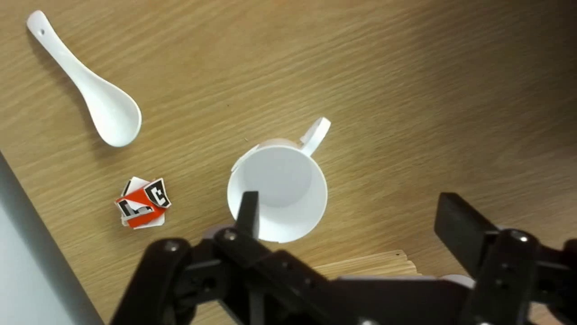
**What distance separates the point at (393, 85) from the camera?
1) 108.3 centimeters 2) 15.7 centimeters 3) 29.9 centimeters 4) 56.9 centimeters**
3)

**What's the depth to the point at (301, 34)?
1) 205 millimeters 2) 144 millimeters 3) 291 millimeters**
3)

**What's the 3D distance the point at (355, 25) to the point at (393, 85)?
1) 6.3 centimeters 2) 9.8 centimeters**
1)

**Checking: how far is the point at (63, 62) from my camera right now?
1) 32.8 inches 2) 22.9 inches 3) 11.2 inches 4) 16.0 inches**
3)

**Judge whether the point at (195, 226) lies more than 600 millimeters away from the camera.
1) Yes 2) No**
2)

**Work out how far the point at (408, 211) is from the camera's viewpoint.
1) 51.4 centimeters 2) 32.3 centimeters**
2)

